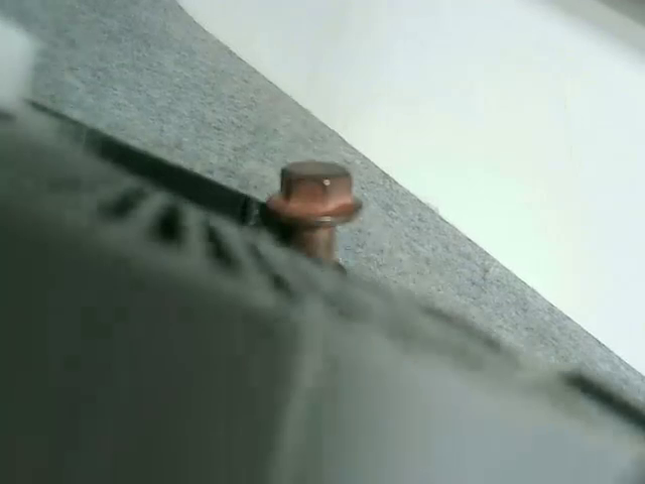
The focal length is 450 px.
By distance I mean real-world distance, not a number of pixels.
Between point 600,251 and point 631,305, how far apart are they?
53mm

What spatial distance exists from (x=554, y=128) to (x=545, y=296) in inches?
6.14

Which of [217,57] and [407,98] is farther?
[217,57]

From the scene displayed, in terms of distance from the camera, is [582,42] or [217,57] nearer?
[582,42]

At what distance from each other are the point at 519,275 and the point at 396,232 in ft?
0.45

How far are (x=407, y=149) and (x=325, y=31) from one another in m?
0.16

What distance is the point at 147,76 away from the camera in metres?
0.42

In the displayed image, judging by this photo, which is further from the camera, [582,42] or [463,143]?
[463,143]

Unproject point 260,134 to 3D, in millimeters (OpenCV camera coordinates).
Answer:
(-70, -102, 429)

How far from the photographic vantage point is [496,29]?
0.40 metres

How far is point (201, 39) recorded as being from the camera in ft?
1.79

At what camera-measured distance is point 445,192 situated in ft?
1.52

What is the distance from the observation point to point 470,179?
1.470 feet

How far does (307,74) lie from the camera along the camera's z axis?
1.703 ft

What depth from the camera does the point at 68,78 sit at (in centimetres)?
35.4

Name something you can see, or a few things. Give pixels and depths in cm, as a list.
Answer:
- bolt [313, 197]: 9.3 cm

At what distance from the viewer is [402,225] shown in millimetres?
419

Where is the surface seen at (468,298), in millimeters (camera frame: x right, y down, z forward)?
(109, 46, 370)
